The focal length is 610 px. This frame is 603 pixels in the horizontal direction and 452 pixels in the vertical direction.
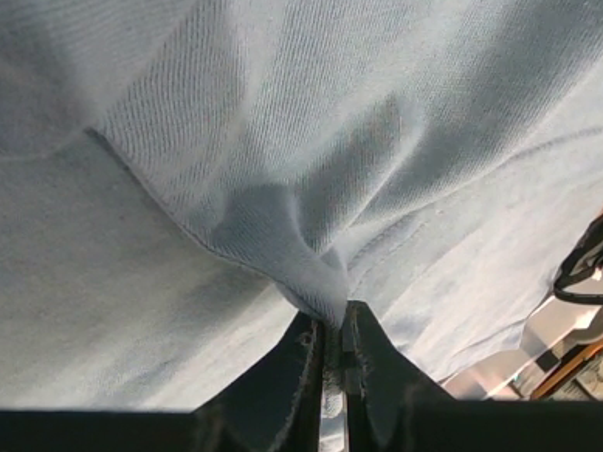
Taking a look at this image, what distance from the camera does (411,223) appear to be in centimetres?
18.8

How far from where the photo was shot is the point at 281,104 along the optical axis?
110 mm

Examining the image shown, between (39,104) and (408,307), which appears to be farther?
(408,307)

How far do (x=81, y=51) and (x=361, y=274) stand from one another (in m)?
0.128

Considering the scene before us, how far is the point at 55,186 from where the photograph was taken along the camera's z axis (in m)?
0.094

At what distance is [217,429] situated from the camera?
0.038m

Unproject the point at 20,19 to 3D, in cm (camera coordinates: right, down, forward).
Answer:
(-3.0, -2.2, 6.6)

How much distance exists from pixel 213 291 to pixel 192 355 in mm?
28

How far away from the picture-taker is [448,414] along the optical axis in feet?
0.111

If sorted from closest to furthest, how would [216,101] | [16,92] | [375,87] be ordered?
1. [16,92]
2. [216,101]
3. [375,87]

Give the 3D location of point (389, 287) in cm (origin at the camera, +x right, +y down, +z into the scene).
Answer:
(3.1, 2.1, 21.2)

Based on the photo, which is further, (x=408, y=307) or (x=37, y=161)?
(x=408, y=307)

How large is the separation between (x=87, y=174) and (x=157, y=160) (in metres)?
0.011

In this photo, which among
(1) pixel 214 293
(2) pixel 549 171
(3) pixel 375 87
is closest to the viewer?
(3) pixel 375 87

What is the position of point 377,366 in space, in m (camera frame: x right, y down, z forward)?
(0.012, 0.022, 0.094)

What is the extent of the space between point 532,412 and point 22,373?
4.66 inches

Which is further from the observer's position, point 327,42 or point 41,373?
point 41,373

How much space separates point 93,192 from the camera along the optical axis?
10.0 cm

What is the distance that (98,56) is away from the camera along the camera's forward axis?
0.248 ft

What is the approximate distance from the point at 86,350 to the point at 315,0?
0.088m

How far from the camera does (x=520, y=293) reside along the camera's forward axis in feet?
1.253

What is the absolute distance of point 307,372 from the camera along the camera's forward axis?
0.305 ft

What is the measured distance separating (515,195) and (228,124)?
0.160 metres
